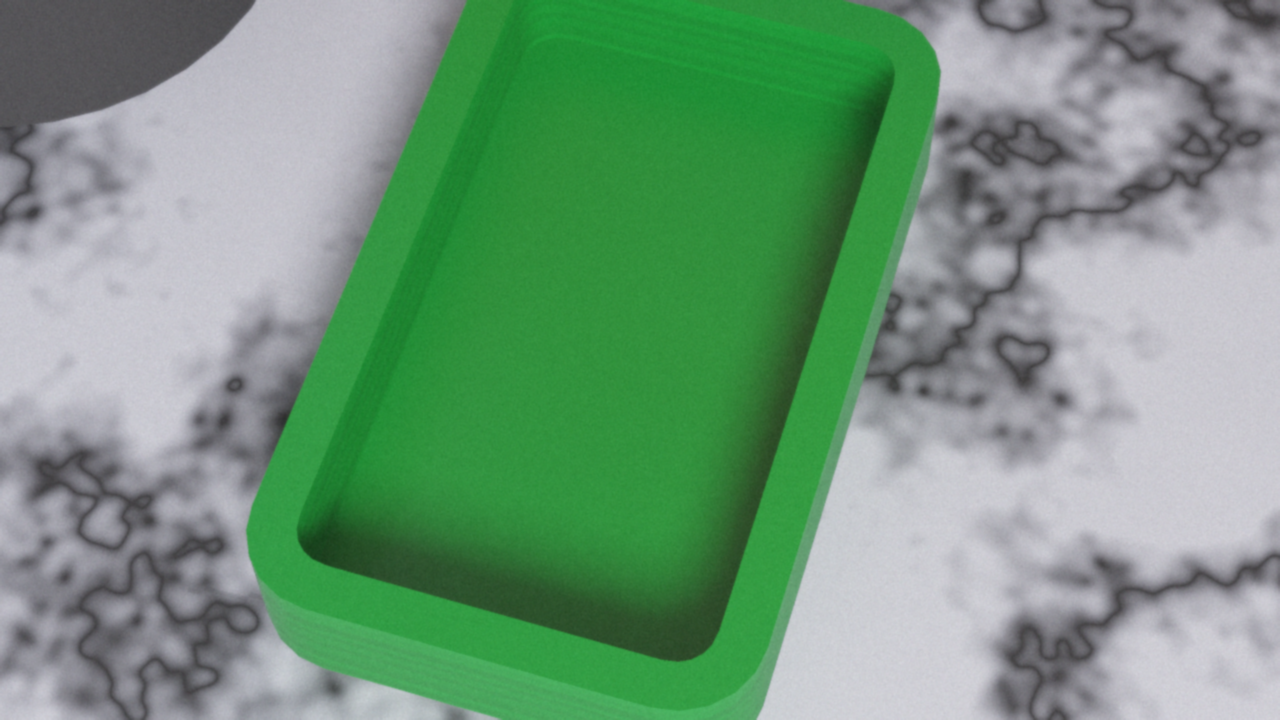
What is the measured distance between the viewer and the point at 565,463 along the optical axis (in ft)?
1.242

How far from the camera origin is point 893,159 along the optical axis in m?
0.383

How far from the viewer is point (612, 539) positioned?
1.222 feet

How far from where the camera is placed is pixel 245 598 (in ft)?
1.220

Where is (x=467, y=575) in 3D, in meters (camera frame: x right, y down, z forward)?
(-0.025, 0.031, 0.370)

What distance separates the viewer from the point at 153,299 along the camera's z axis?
1.303 feet

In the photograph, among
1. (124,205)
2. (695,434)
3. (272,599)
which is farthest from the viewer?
(124,205)

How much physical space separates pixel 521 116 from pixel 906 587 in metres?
0.099

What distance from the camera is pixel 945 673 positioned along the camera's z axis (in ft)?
1.197

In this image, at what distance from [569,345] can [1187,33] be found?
116mm

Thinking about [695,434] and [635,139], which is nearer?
[695,434]

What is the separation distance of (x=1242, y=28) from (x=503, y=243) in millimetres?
126

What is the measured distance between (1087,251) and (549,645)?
0.112 m

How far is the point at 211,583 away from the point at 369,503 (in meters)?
0.025

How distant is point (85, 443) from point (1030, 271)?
0.145 metres

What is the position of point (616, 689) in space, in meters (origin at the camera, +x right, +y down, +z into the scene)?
(-0.003, 0.044, 0.342)

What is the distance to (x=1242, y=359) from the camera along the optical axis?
0.389 m

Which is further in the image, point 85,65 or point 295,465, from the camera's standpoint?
point 85,65

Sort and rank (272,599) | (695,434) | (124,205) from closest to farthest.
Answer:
(272,599) → (695,434) → (124,205)

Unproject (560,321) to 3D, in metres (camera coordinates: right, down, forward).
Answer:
(-0.012, -0.006, 0.391)

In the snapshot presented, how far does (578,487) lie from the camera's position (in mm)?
377

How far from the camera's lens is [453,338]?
38.9cm
